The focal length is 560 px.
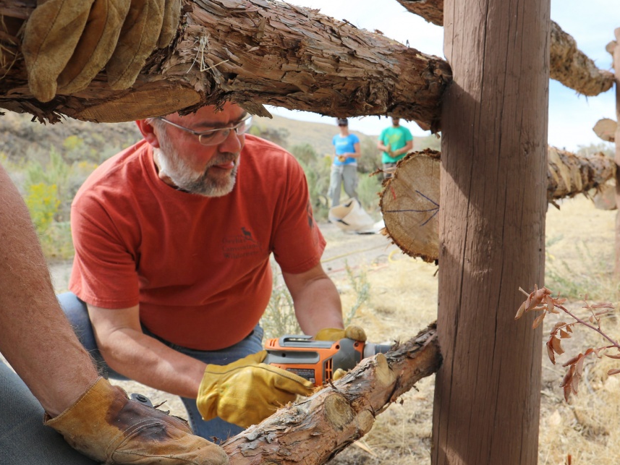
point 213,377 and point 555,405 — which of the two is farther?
point 555,405

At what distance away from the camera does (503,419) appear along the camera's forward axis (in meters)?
1.61

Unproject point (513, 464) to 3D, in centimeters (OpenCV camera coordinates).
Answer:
(57, 65, 164)

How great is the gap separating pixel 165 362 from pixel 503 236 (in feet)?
4.10

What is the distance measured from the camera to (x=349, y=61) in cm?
131

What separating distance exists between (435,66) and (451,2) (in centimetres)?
18

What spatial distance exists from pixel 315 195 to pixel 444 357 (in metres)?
9.89

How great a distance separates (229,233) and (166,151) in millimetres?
434

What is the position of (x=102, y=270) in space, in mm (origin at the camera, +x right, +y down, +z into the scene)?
(-808, 149, 2149)

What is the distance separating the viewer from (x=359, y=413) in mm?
1439

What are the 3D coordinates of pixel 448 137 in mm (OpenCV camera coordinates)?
(393, -273, 1622)

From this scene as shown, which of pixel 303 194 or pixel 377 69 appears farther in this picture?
pixel 303 194

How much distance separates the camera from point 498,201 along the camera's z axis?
5.00 feet

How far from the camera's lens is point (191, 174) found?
7.00 ft

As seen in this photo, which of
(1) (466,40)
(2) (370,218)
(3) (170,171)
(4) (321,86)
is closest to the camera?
(4) (321,86)

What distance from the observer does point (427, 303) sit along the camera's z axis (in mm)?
4957

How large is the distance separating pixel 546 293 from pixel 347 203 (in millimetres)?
8006

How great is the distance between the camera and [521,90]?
1497mm

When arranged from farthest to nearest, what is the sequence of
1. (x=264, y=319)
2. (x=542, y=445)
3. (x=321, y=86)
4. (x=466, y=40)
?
1. (x=264, y=319)
2. (x=542, y=445)
3. (x=466, y=40)
4. (x=321, y=86)

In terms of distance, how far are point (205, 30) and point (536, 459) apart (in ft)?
4.91

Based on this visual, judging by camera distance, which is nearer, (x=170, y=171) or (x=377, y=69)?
(x=377, y=69)

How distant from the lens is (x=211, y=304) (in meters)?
2.45

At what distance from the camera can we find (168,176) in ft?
7.24
